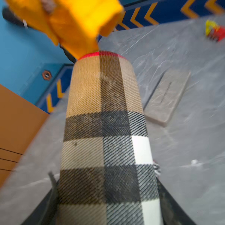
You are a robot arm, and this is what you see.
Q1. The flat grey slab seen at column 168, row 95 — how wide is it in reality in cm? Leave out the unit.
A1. 7.9

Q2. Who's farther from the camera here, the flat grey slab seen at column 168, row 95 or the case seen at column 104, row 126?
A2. flat grey slab

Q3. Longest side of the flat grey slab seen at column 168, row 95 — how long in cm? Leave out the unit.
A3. 18.4

